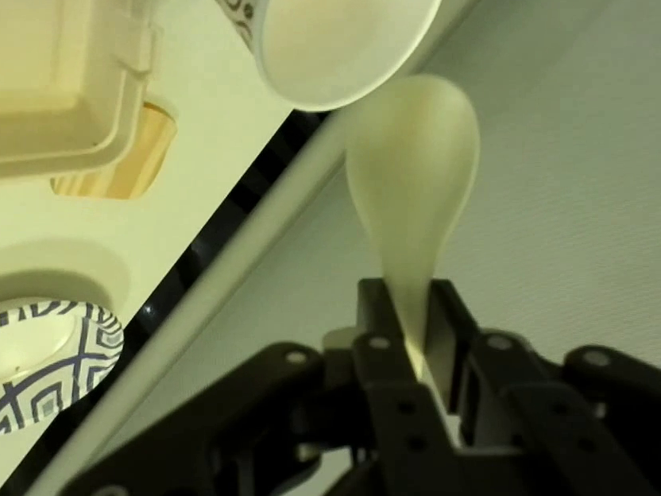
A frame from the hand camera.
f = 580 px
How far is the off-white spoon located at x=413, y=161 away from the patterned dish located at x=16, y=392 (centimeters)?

approx. 41.2 centimeters

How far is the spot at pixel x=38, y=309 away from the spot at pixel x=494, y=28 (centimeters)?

approx. 37.1 centimeters

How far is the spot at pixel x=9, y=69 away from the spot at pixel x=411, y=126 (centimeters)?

approx. 22.1 centimeters

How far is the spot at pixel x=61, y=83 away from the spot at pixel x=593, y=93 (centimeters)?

approx. 32.8 centimeters

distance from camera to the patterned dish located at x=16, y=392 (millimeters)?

approx. 444 millimeters

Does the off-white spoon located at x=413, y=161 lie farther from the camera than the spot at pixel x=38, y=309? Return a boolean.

false

